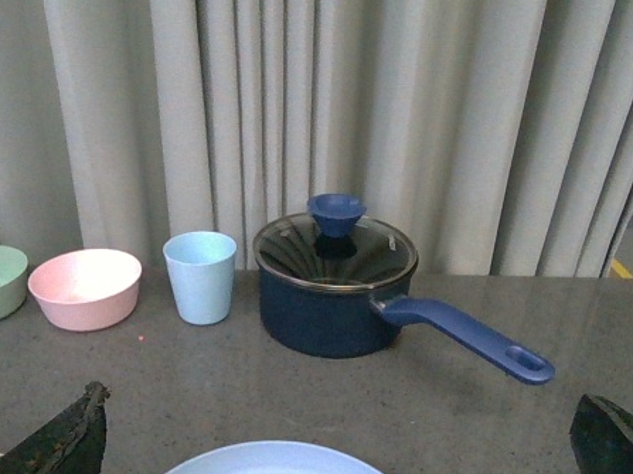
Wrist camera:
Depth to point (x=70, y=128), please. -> about 62.4 cm
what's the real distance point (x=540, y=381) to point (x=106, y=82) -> about 51.7 cm
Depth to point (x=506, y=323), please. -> about 65.5 cm
